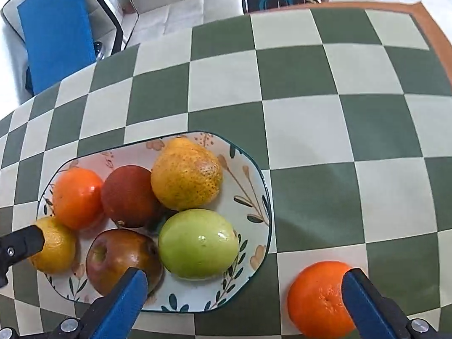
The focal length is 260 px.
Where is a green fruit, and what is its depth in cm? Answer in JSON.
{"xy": [197, 240], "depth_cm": 17.5}
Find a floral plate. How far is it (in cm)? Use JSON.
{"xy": [244, 202], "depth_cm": 21.7}
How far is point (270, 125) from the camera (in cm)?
24.2
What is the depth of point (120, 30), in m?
0.772
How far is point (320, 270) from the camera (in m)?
0.177
